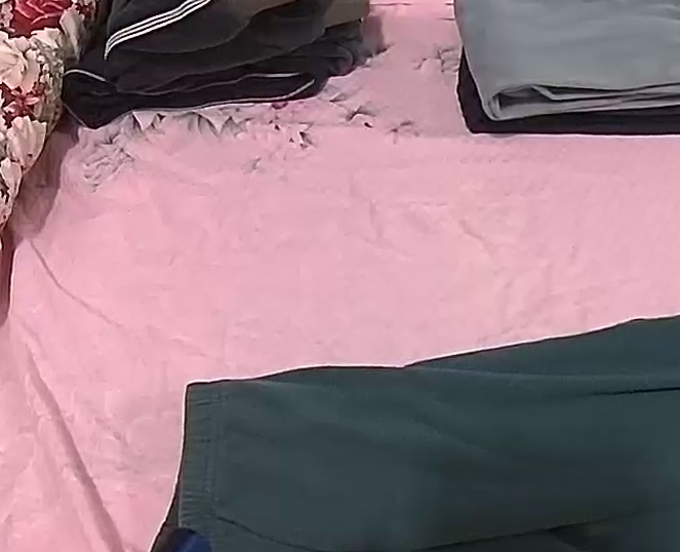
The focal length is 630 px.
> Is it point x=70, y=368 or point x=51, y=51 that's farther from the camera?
point x=51, y=51
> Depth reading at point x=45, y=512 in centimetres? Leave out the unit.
31.8
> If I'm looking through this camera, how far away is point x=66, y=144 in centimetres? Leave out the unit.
56.8
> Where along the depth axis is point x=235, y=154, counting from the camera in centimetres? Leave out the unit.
49.8
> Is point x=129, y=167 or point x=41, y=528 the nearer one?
point x=41, y=528
